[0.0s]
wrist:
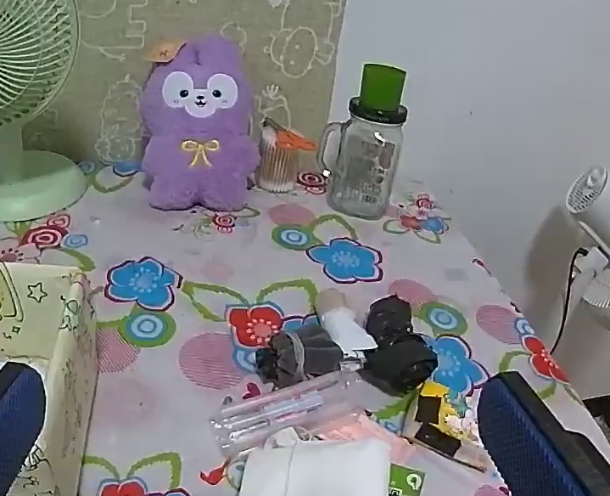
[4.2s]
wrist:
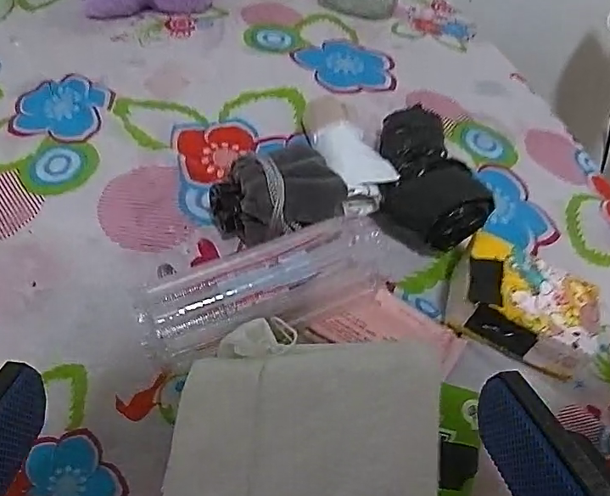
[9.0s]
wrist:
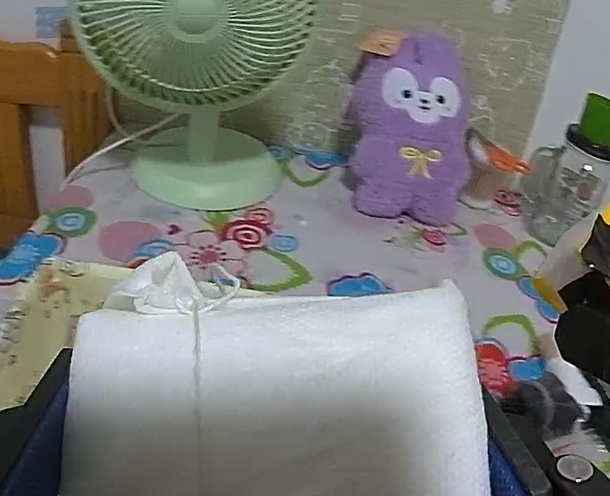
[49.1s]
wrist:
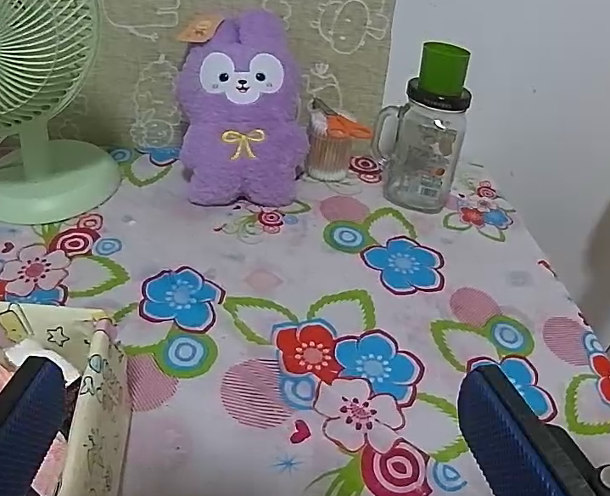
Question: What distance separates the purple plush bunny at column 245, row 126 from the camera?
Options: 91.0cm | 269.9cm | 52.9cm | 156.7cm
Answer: 52.9cm

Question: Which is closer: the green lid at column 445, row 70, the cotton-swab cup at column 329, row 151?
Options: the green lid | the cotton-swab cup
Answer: the green lid

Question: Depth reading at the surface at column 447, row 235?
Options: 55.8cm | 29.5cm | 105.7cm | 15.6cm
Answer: 55.8cm

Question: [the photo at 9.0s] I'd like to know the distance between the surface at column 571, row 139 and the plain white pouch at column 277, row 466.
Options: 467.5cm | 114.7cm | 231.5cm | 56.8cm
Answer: 56.8cm

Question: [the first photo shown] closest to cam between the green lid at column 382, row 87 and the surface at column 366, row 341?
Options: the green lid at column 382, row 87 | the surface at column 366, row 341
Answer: the surface at column 366, row 341

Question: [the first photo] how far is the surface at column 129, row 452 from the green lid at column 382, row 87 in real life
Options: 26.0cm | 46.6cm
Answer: 46.6cm

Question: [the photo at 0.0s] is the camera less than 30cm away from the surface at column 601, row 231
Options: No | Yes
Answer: No

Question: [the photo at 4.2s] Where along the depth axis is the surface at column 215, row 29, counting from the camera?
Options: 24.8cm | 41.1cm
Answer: 41.1cm

